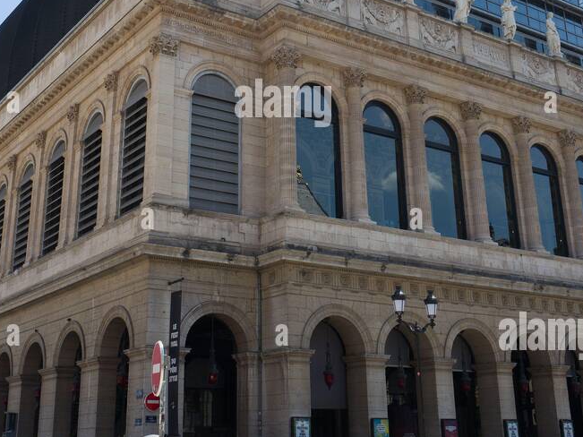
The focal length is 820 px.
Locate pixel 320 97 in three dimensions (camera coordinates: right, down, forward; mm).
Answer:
(1005, -4256, 28605)

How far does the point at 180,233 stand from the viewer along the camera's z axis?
985 inches

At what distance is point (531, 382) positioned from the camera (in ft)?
105

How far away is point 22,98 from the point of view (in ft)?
122

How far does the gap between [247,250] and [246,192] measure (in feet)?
6.56

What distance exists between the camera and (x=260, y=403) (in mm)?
25082

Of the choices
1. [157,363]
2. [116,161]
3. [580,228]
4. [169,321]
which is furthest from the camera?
[580,228]

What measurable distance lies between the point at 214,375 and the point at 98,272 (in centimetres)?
490

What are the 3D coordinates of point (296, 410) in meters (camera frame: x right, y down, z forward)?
(0.15, 5.51, 24.38)

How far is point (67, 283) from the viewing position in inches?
1116

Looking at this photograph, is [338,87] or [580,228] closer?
[338,87]

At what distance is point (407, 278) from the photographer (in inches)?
1098

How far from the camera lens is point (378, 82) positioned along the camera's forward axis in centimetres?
3008

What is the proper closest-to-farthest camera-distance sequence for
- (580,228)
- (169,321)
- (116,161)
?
(169,321), (116,161), (580,228)

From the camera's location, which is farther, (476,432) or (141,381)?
(476,432)

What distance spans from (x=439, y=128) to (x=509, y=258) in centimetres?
562

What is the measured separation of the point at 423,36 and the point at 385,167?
19.2 ft

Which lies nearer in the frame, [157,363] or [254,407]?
[157,363]

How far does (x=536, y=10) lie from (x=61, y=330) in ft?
91.3

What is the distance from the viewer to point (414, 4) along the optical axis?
104ft

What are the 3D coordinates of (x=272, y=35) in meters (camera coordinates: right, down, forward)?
(-0.65, -6.34, 28.07)

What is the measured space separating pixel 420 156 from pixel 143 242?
37.1 ft

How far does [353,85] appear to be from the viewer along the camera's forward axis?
28937 millimetres
